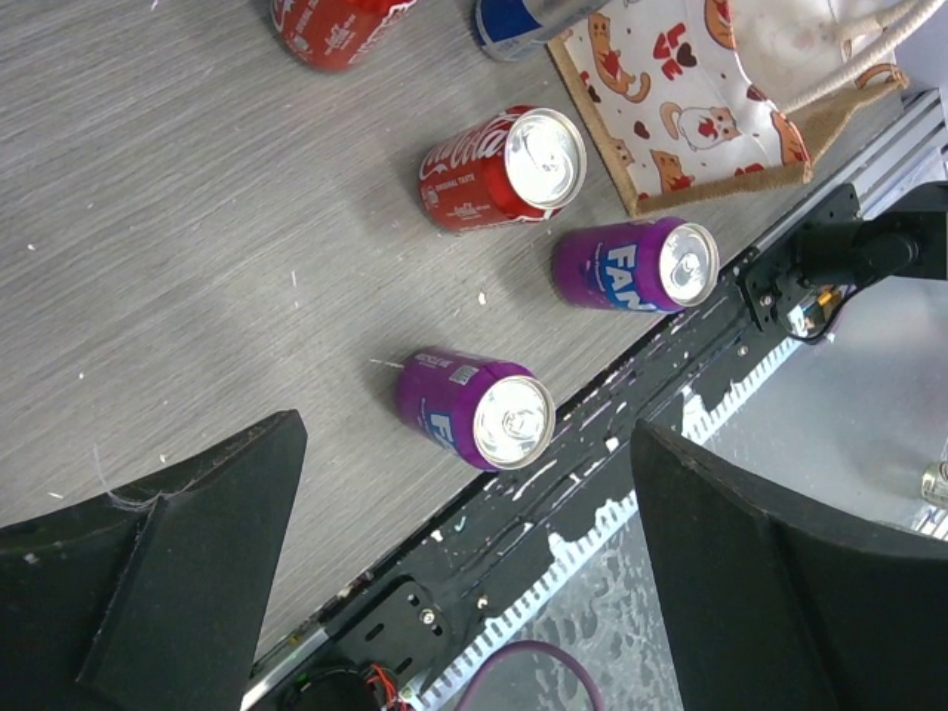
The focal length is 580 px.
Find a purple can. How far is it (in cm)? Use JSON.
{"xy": [485, 408], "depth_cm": 32.0}
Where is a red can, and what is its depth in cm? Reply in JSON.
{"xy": [514, 169], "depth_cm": 31.2}
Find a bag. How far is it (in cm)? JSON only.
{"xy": [686, 132], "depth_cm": 39.2}
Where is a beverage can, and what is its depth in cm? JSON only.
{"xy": [511, 28], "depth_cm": 37.9}
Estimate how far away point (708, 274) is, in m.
0.389
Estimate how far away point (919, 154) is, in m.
0.693
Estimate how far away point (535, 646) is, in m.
0.488
